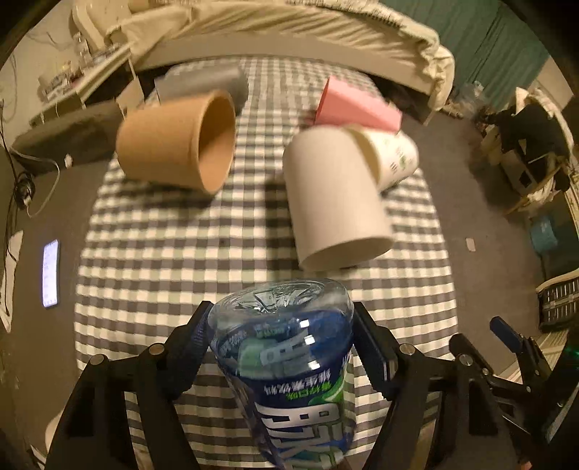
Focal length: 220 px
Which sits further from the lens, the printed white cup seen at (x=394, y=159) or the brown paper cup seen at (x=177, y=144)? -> The printed white cup.
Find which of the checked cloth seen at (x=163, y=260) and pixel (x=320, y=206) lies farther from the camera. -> The checked cloth seen at (x=163, y=260).
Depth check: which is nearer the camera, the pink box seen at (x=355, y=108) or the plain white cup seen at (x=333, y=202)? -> The plain white cup.
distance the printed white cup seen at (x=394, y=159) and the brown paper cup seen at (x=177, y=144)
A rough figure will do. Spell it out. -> Seventeen centimetres.
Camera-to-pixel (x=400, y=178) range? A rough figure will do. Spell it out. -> Eighteen centimetres.
